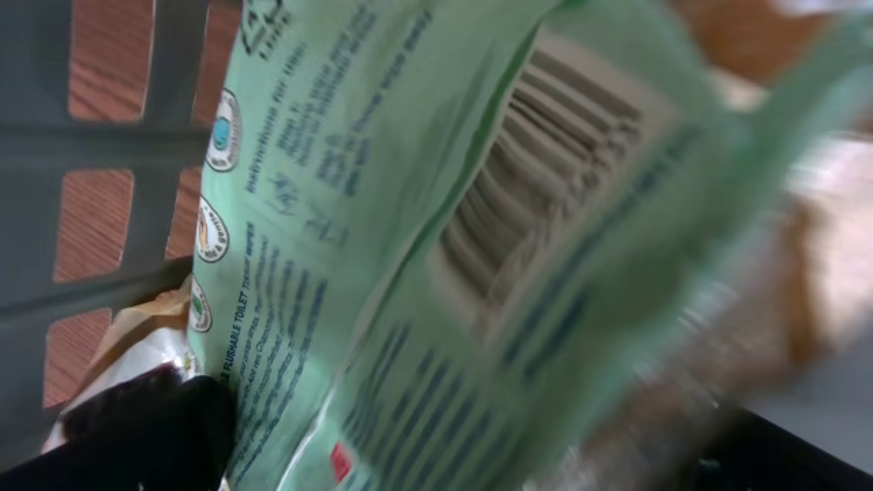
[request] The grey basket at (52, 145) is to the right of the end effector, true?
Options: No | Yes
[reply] No
